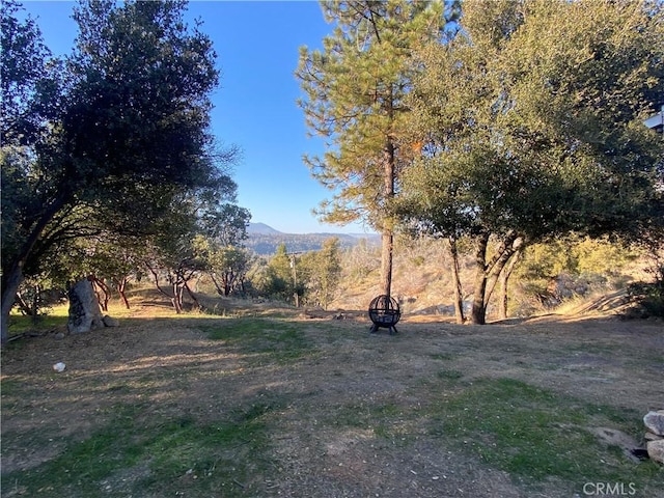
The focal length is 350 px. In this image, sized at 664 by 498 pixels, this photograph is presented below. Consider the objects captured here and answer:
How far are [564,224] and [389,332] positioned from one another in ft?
14.6

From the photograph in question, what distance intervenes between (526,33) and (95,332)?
37.1ft

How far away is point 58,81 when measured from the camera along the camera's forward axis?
539 cm

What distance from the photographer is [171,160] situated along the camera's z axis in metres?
6.45

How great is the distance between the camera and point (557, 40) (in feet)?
21.4

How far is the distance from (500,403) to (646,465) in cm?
125

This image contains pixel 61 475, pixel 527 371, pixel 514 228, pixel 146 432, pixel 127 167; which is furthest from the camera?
pixel 514 228

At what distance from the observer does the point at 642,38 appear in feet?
21.8

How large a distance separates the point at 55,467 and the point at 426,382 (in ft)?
12.2

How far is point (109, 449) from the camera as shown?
290 cm

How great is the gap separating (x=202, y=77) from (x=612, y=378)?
793cm

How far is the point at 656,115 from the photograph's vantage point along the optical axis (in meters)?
6.95

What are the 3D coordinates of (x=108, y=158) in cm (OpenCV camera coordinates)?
(-378, -154, 588)

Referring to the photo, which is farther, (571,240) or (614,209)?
(571,240)

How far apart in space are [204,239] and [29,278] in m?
8.34

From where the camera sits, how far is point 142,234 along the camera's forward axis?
24.8ft

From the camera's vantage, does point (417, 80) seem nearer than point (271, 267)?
Yes

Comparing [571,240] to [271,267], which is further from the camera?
[271,267]

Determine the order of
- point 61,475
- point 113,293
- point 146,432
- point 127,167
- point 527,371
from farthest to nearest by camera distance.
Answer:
point 113,293, point 127,167, point 527,371, point 146,432, point 61,475

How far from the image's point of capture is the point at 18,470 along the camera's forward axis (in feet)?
8.68

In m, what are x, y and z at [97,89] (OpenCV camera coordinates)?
(-3.60, -2.44, 5.32)

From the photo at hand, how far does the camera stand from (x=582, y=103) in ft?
22.4

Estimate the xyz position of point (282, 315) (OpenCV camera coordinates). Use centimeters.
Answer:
(-175, 237, 1234)
